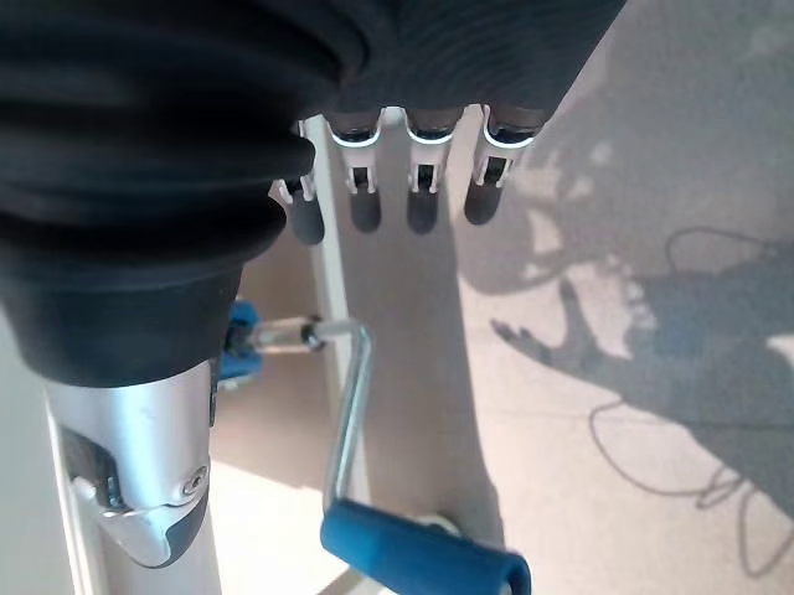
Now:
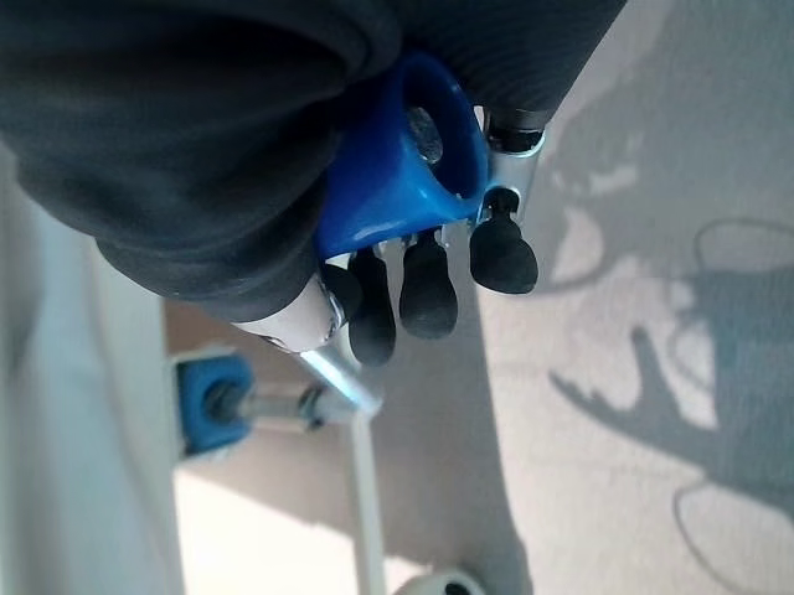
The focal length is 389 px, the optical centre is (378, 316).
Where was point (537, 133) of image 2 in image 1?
on the gripper
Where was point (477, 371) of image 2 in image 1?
[436, 322]
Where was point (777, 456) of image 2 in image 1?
[673, 379]
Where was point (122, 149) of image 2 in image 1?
on the gripper
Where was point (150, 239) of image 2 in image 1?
on the gripper
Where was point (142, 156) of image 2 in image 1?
on the gripper
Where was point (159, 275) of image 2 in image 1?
on the gripper
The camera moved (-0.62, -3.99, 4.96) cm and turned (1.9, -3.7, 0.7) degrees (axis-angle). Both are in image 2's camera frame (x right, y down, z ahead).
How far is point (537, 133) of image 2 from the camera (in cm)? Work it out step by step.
Same point in image 1: it moves with the camera, so can't triangulate
Estimated depth ≈ 10.8 cm
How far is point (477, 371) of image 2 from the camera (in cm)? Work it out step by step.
Same point in image 1: (436, 322)
Lens distortion: small
With the camera's turn undone = (436, 322) rotated by (-1.9, 3.7, -0.7) degrees = (462, 334)
Shift in y = 334 - 371 = -37 px
Pixels from centre = 334 - 316 = 18 px
Depth = (focal length · move down - pixels from centre · move ahead) / shift = (389 · (-3.99) - 18 · 4.96) / (-37) = (-1552.11 - 89.28) / (-37) = -1641.39 / (-37) = 44.4 cm
